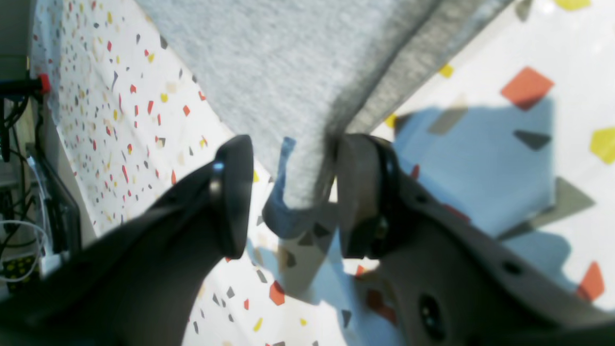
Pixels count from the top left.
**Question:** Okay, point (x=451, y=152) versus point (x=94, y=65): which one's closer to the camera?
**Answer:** Point (x=451, y=152)

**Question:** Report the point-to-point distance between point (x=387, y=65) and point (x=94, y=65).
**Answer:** 294 mm

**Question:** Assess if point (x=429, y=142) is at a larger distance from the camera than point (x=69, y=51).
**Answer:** No

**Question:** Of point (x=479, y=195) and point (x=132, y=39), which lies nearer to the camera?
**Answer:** Point (x=479, y=195)

